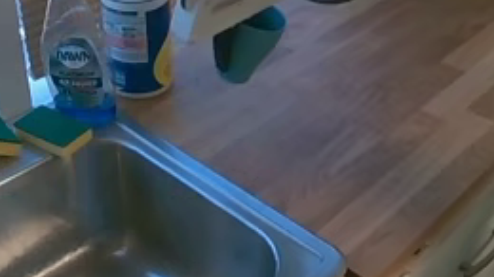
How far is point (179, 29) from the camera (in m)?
0.88
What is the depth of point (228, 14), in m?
0.91
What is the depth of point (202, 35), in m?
0.89
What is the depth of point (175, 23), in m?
0.88
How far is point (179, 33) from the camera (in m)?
0.88
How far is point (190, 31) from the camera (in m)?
0.87
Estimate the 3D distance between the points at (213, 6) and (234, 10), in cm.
4.2
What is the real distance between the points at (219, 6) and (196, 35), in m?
0.04
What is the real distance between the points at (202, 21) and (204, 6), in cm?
2.4
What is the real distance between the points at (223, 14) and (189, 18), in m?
0.05
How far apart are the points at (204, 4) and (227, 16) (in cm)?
5.9
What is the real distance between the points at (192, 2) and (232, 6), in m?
0.07
